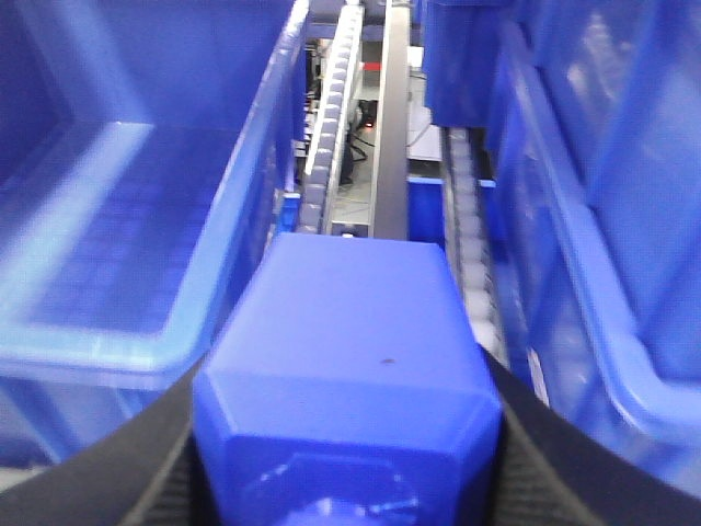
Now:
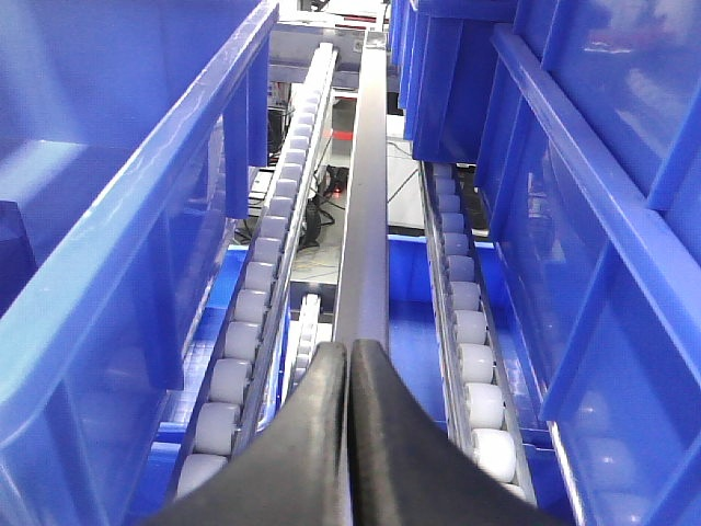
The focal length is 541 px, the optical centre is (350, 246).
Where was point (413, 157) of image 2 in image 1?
[433, 121]
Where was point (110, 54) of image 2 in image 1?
[171, 50]
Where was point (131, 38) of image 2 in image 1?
[189, 37]
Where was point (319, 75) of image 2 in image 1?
[347, 31]
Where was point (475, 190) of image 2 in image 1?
[485, 149]
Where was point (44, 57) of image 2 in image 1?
[117, 55]
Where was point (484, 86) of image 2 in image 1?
[493, 61]
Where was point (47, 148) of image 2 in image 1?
[123, 129]
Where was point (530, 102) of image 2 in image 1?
[518, 97]
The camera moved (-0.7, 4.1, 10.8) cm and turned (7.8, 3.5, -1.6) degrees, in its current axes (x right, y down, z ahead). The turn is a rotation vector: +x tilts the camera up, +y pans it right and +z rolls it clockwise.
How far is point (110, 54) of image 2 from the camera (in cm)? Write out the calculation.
Match in image 1: (171, 50)
Lens distortion: small
Without the rotation = (171, 50) rotated by (-7.8, -3.5, 1.6) degrees = (146, 121)
Shift in y = 121 - 54 = 67 px
Pixels from centre = 121 - 246 = -125 px
Depth = (focal length × move down - pixels from centre × move ahead) / shift = (541 × 4.1 - (-125) × 10.8) / 67 = (2218.1 - (-1350)) / 67 = 3568.1 / 67 = 53.3 cm
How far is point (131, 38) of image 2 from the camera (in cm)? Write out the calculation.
Match in image 1: (189, 37)
Lens distortion: small
Without the rotation = (189, 37) rotated by (-7.8, -3.5, 1.6) degrees = (165, 110)
Shift in y = 110 - 38 = 72 px
Pixels from centre = 110 - 246 = -136 px
Depth = (focal length × move down - pixels from centre × move ahead) / shift = (541 × 4.1 - (-136) × 10.8) / 72 = (2218.1 - (-1468.8)) / 72 = 3686.9 / 72 = 51.2 cm
